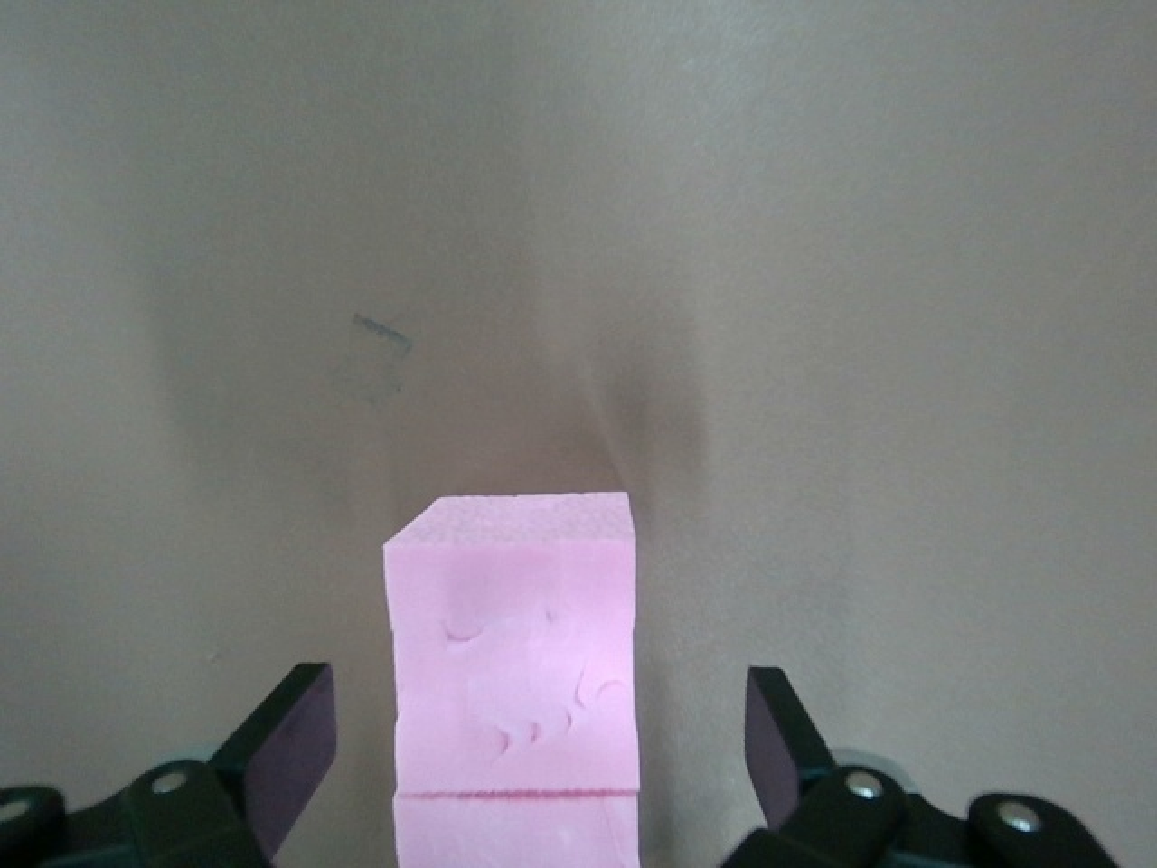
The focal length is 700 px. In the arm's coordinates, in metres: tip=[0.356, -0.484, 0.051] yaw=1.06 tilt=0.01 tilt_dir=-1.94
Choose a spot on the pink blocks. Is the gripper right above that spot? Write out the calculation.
Pink blocks: at (514, 624)
Going straight down, the gripper lands at: (540, 706)
Gap right in the image ≈ -0.005 m
Gap up in the image ≈ 0.023 m
Image right, in the arm's axes = (cos(yaw), sin(yaw)) = (cos(1.06), sin(1.06)) = (0.489, 0.872)
Image up, in the arm's axes = (-sin(yaw), cos(yaw)) = (-0.872, 0.489)
Move = gap right × image right + gap up × image up = -0.005 × (0.489, 0.872) + 0.023 × (-0.872, 0.489) = (-0.023, 0.007) m
Target = tip + move = (0.356, -0.484) + (-0.023, 0.007) = (0.333, -0.477) m
Length of the move = √((-0.023)² + 0.007²) = 0.024 m
Lined up (within 0.02 m)? 0.024 ≥ 0.02, so no
